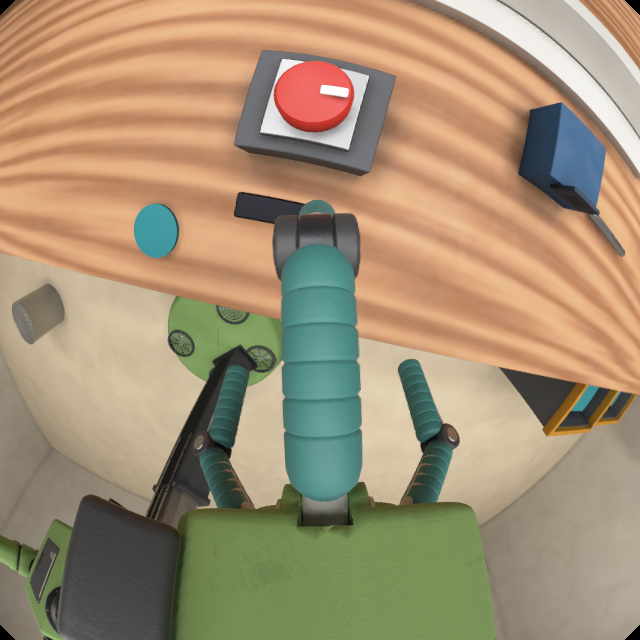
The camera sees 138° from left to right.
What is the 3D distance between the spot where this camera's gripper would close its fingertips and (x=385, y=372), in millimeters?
1351

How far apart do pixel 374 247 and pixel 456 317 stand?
143 mm

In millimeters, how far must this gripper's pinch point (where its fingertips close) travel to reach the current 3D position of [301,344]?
92

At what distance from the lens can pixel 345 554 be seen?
2.8 centimetres

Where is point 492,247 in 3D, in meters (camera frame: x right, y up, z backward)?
(0.209, 0.088, -0.268)

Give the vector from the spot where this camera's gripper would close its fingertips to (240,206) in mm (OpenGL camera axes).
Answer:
(-54, 81, -29)

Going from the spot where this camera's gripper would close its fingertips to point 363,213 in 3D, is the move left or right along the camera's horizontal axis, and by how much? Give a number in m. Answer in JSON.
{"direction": "right", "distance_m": 0.044}

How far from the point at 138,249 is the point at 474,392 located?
182.1 centimetres

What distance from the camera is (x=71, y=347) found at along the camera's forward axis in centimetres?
139.6

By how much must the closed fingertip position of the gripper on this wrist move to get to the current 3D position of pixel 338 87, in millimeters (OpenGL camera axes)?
(12, 169, -4)

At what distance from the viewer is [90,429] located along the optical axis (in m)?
1.867

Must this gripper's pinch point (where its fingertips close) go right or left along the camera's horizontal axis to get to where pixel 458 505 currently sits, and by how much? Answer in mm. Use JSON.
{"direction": "right", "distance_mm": 27}

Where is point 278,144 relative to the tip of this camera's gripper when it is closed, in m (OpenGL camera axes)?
(-0.035, 0.151, -0.053)

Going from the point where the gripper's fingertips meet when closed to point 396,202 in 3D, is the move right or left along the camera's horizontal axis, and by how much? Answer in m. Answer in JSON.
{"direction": "right", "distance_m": 0.079}

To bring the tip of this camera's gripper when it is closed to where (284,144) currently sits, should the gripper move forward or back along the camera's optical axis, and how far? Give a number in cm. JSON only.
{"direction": "forward", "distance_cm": 5.3}

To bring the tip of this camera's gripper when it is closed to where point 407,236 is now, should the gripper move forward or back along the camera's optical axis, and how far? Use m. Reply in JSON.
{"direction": "forward", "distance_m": 0.135}

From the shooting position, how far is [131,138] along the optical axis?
0.209 metres

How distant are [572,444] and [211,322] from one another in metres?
4.093

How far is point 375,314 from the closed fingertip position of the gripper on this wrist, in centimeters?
19.0

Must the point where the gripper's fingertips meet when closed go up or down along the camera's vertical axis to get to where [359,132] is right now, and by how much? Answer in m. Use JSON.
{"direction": "up", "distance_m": 0.160}
